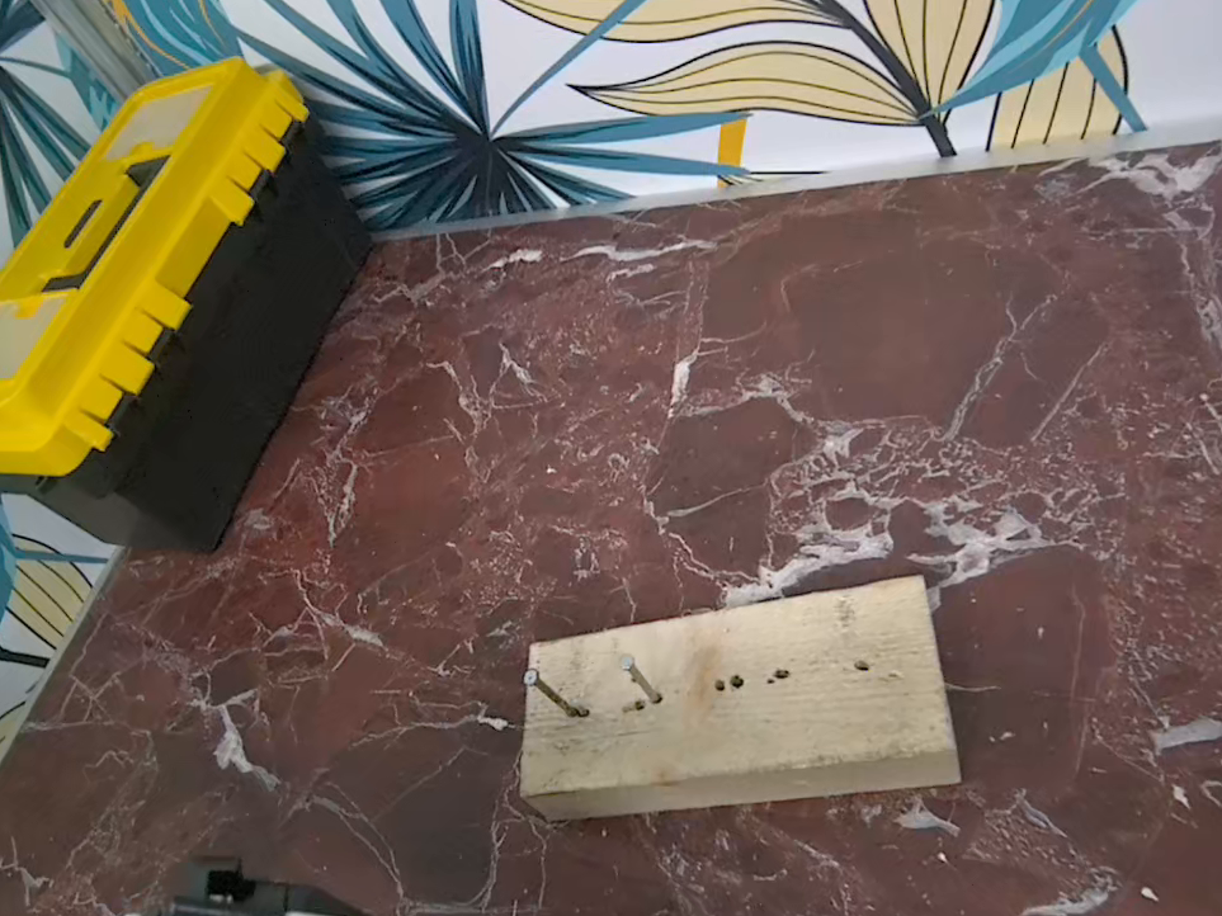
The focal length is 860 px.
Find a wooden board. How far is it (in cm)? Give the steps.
Pixel: (806, 687)
Edges: (526, 717), (941, 679)
Apparent span = √((941 - 526)² + (717 - 679)²) = 417 px
True span ≈ 19.9 cm
Distance from the camera = focal length · true span / apparent span = 860 · 19.9 / 417 = 41.0 cm
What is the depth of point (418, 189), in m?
0.79
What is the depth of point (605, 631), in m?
0.50
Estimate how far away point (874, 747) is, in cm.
36.6
